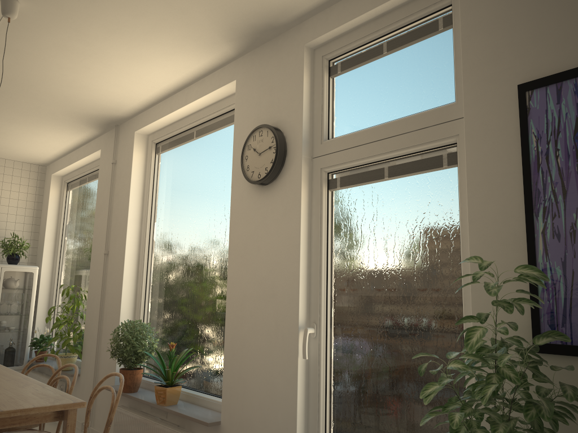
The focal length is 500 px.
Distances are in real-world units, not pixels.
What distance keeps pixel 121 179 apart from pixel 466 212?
136 inches

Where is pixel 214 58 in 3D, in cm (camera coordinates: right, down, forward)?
(-51, -106, 346)

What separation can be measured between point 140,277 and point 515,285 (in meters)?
3.35

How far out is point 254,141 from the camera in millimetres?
3058

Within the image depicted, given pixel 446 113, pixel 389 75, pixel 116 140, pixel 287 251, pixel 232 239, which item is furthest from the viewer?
pixel 116 140

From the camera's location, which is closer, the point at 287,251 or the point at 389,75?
the point at 389,75

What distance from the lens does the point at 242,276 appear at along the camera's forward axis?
10.1 feet

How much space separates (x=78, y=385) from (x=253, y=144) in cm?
320

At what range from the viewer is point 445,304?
2178 mm

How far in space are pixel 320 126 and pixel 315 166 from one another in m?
0.23

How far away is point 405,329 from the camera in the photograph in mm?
2310

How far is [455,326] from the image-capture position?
6.99 ft

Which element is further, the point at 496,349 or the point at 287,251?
the point at 287,251

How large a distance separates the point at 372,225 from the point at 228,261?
1082 mm

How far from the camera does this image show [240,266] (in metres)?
3.11

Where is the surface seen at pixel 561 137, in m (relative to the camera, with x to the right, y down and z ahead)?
(0.97, -0.27, 1.78)

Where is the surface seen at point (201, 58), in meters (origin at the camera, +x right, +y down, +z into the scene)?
(-0.60, -1.07, 3.46)

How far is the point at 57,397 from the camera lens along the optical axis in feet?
8.25

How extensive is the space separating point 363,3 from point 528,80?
1.06m

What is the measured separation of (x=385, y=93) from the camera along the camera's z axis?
259 centimetres

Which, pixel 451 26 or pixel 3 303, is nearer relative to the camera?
pixel 451 26

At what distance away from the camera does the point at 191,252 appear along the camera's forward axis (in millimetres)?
3894

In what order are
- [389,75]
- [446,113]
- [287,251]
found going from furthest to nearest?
[287,251], [389,75], [446,113]
